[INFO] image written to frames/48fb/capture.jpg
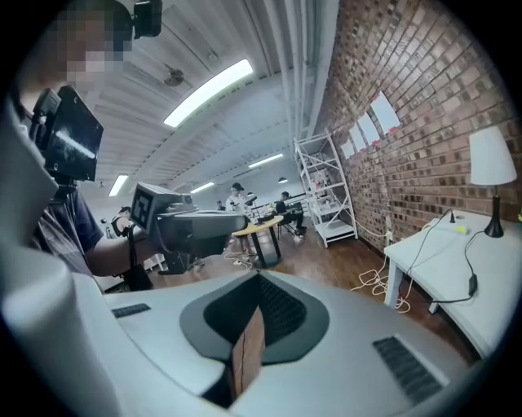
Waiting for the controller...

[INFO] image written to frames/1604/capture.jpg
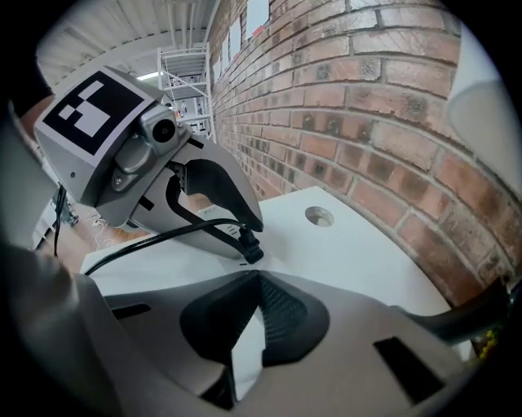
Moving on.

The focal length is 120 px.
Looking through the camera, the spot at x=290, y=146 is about 0.36 metres away.
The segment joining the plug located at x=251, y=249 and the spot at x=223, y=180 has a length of 0.07 metres.
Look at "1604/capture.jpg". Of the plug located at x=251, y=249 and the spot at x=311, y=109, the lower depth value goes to the plug located at x=251, y=249.
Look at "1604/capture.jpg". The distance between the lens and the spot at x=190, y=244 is 0.08 metres.
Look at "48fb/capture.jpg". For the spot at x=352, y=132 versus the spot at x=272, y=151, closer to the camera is the spot at x=352, y=132.
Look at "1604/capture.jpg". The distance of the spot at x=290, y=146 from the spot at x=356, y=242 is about 0.33 metres.
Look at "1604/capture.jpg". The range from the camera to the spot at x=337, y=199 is 0.27 metres.
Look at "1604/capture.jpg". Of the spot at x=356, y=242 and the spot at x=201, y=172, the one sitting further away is the spot at x=356, y=242.
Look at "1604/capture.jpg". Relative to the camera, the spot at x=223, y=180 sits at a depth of 0.11 metres.
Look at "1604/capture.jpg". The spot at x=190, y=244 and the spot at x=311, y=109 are 0.37 metres apart.
